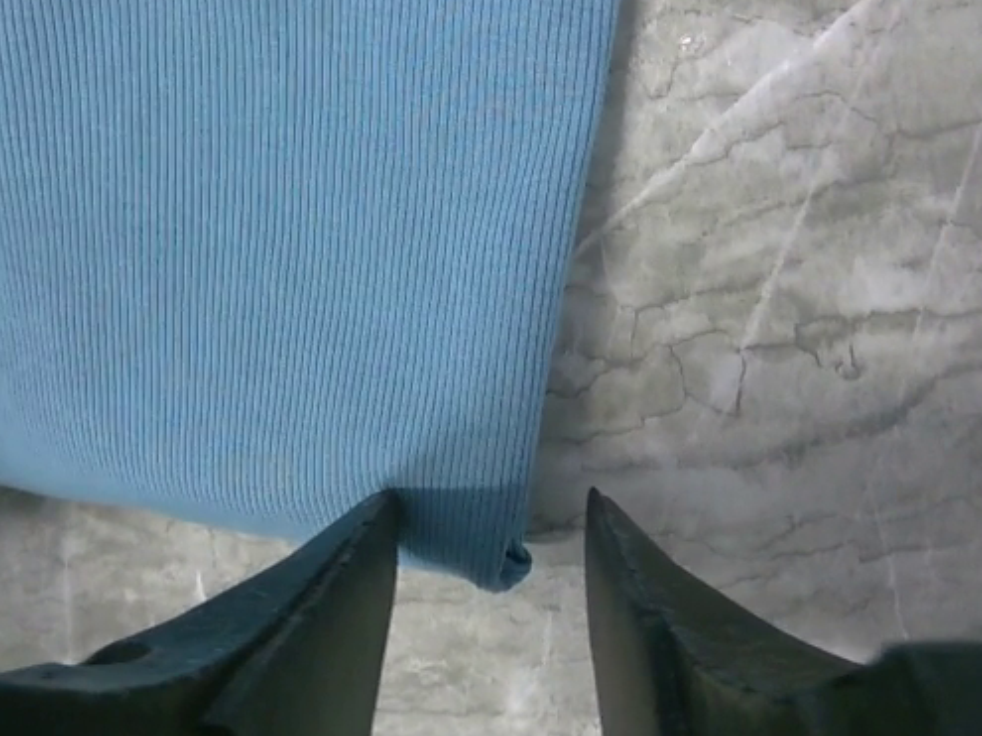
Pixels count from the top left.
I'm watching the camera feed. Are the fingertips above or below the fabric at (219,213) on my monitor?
below

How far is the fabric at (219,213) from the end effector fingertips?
approximately 76 mm

